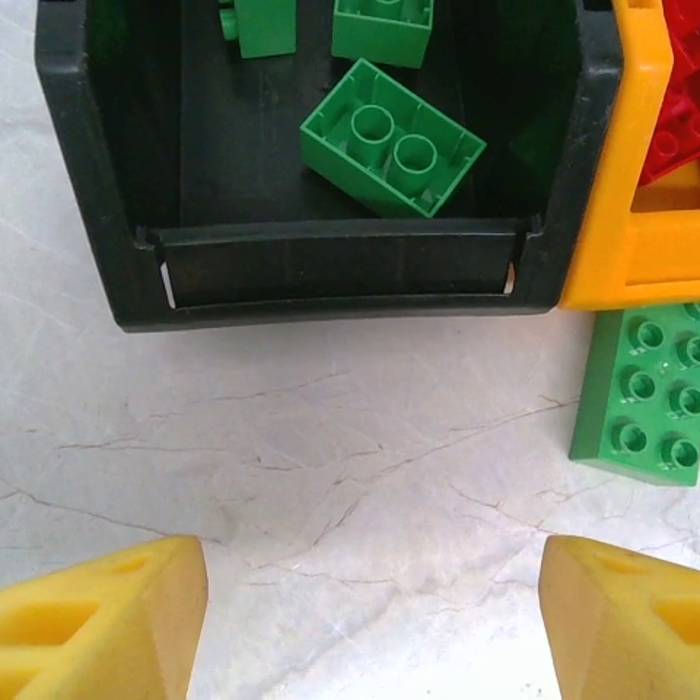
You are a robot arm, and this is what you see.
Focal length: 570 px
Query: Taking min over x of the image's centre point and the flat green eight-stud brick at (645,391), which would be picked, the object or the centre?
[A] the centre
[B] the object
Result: [A] the centre
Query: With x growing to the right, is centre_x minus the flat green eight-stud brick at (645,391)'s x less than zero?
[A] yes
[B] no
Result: [A] yes
